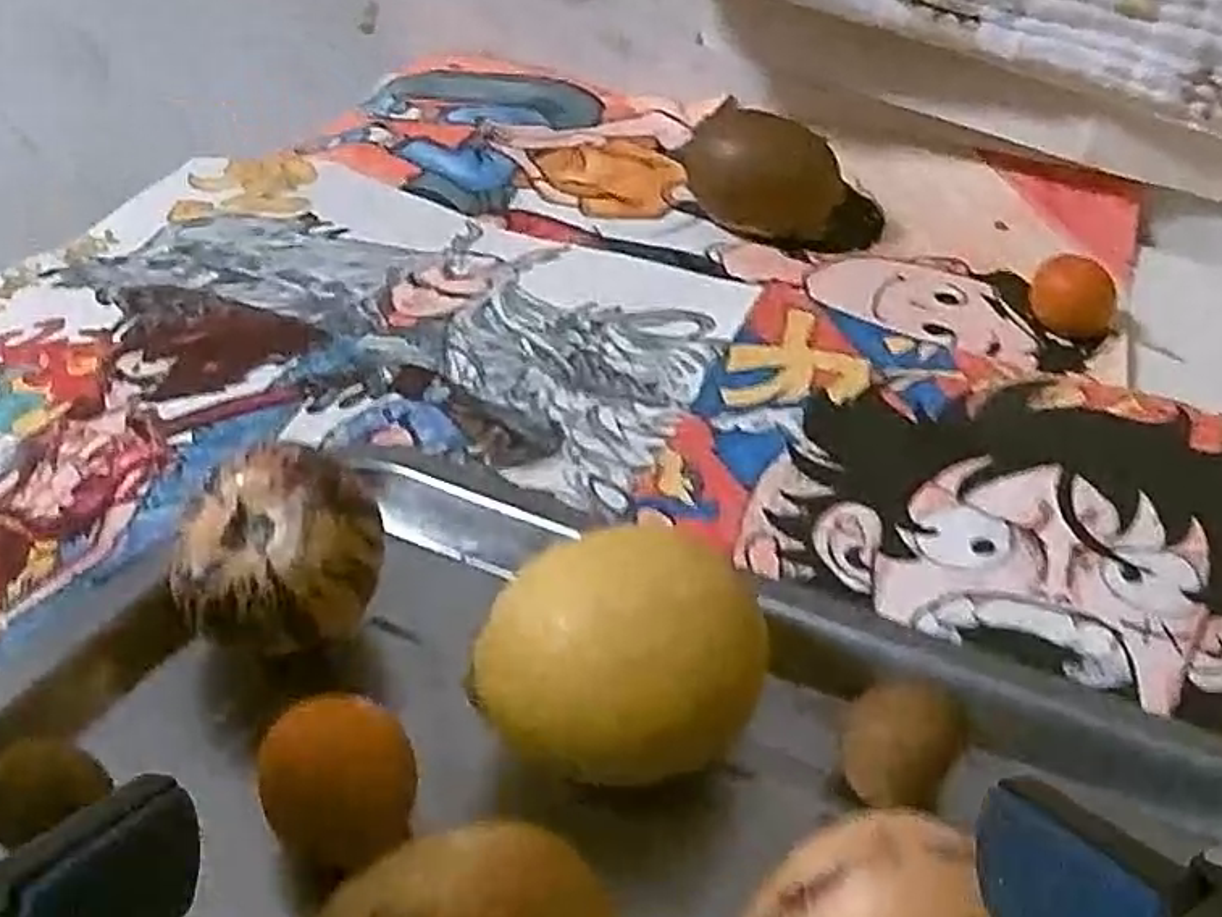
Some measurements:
### If a tool sweeps the brown round fruit at <761, 168> rightward in the camera image, does the brown round fruit at <761, 168> get closer to the small orange fruit at <1075, 293>?
yes

### If the screen darkens row by row starting at the bottom, which of the brown round fruit at <761, 168> or the yellow lemon goes dark first?
the yellow lemon

### A shout from the camera bounces off each object. Which of the brown round fruit at <761, 168> or the yellow lemon sends its echo back quicker?
the yellow lemon

### Which direction should the brown round fruit at <761, 168> be nudged, right or left, to bring it sideways toward the small orange fruit at <1075, 293> in the picture?
right

### Where should a text box go to avoid covering the metal tray at <1108, 717>, right or left?
left

